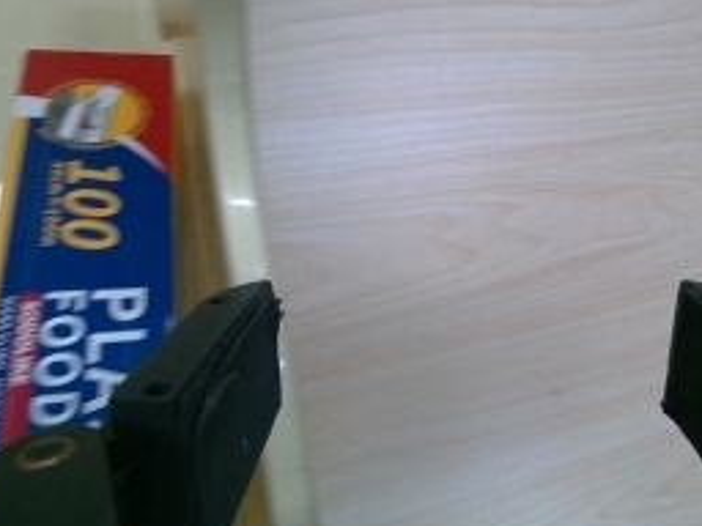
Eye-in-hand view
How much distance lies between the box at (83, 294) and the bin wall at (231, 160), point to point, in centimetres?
6.1 centimetres

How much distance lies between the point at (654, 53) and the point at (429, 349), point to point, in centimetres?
22.2 centimetres

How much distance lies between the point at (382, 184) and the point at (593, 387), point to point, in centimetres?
17.1 centimetres

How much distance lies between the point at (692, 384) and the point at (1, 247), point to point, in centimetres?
18.1 centimetres

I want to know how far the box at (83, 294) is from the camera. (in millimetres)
175 millimetres

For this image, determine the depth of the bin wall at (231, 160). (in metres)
0.154 metres

